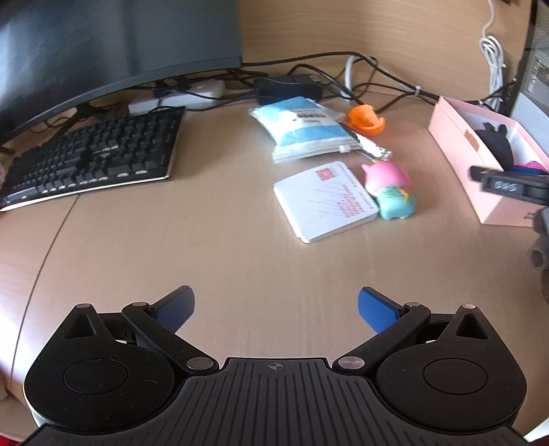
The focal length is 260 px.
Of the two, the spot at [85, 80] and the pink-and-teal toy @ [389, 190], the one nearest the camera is the pink-and-teal toy @ [389, 190].
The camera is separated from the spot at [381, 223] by 23.4 centimeters.
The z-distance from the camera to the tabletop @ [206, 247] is 22.5 centimeters.
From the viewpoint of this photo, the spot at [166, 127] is 29.1 centimeters away.
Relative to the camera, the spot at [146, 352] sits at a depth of 6.0 centimeters.
